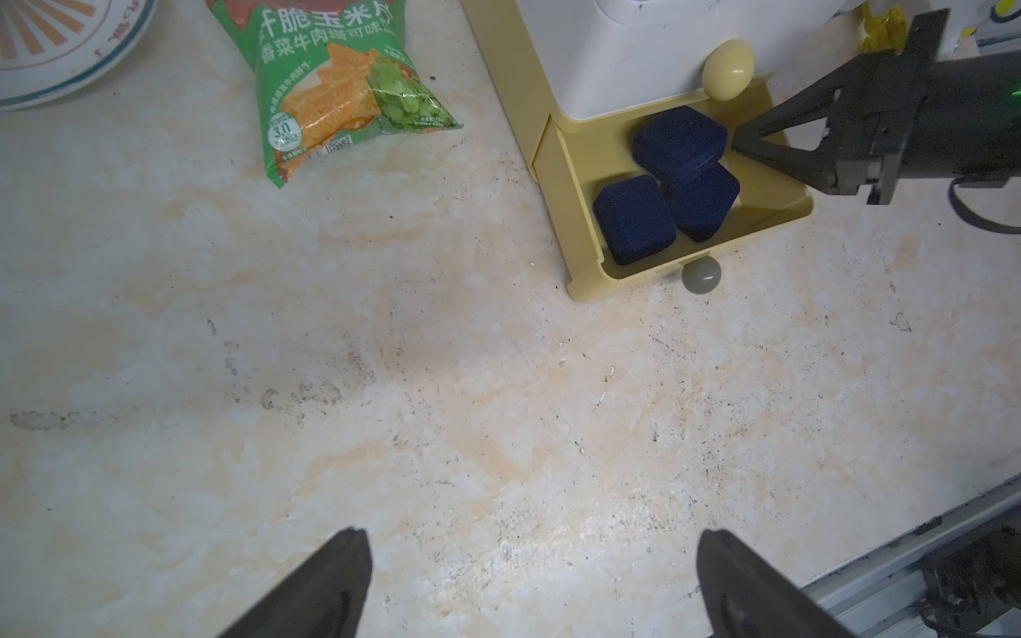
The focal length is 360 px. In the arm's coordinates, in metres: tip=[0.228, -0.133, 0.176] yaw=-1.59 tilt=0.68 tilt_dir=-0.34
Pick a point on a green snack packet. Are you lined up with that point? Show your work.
Green snack packet: pixel (342, 89)
Going straight down, the gripper lands at: (463, 455)
Error right in the picture ≈ -0.084 m
Error up in the picture ≈ 0.209 m
Picture right, in the arm's axes = (cos(yaw), sin(yaw)) = (cos(-1.59), sin(-1.59)) = (-0.019, -1.000)
Picture up, in the arm's axes = (-sin(yaw), cos(yaw)) = (1.000, -0.019)
Move = error right × picture right + error up × picture up = -0.084 × (-0.019, -1.000) + 0.209 × (1.000, -0.019) = (0.211, 0.080) m
Target = tip + move = (0.228, -0.133) + (0.211, 0.080) = (0.439, -0.053) m
Length of the move = √(0.211² + 0.080²) = 0.226 m
Lined up (within 0.02 m)? 0.226 ≥ 0.02, so no
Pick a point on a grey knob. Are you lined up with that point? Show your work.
Grey knob: pixel (700, 273)
Going straight down, the gripper lands at: (463, 455)
Error right in the picture ≈ 0.171 m
Error up in the picture ≈ 0.125 m
Picture right, in the arm's axes = (cos(yaw), sin(yaw)) = (cos(-1.59), sin(-1.59)) = (-0.019, -1.000)
Picture up, in the arm's axes = (-sin(yaw), cos(yaw)) = (1.000, -0.019)
Move = error right × picture right + error up × picture up = 0.171 × (-0.019, -1.000) + 0.125 × (1.000, -0.019) = (0.122, -0.173) m
Target = tip + move = (0.228, -0.133) + (0.122, -0.173) = (0.350, -0.306) m
Length of the move = √(0.122² + (-0.173)²) = 0.212 m
Lined up (within 0.02 m)? 0.212 ≥ 0.02, so no
